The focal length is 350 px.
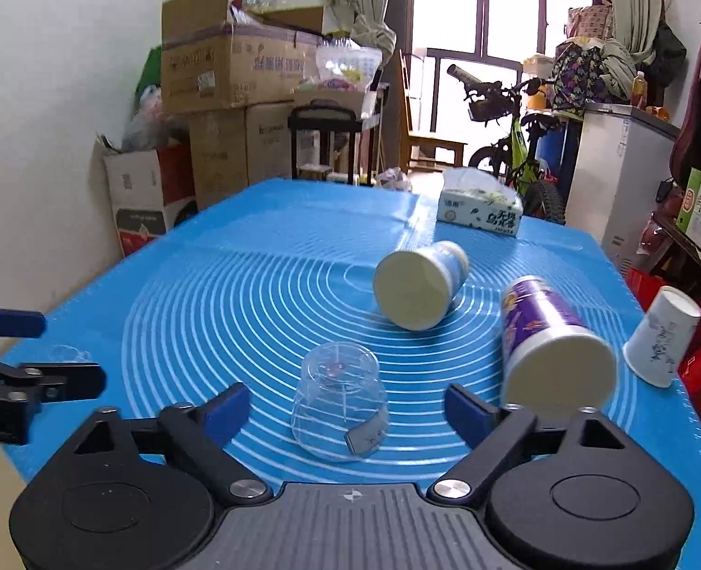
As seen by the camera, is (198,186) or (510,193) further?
(198,186)

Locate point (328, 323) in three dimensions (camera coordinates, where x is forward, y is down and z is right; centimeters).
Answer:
(29.9, 3.3, -1.9)

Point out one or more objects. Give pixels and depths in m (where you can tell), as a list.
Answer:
- purple cup (548, 340): 0.170 m
- cream paper cup (418, 286): 0.272 m
- tissue box (481, 210): 0.493 m
- clear plastic cup (338, 407)
- blue mat (214, 307): 0.314 m

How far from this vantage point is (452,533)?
0.140 feet

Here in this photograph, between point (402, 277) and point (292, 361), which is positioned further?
point (402, 277)

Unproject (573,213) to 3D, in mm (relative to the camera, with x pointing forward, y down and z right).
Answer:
(1526, -392, 1163)

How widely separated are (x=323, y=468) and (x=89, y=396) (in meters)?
0.134

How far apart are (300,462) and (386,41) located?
6.191ft

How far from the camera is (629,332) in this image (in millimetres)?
292

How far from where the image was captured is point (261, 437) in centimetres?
19.6

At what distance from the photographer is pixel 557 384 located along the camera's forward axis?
0.578 feet

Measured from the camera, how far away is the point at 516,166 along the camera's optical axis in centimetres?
118.8

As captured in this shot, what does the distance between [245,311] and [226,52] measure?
0.711m

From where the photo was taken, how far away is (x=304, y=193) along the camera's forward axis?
0.631 m

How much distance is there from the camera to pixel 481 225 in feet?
1.650

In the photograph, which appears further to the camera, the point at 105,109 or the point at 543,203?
the point at 105,109

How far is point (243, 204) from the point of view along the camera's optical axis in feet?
1.875

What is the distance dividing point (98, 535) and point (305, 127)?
3.075 feet
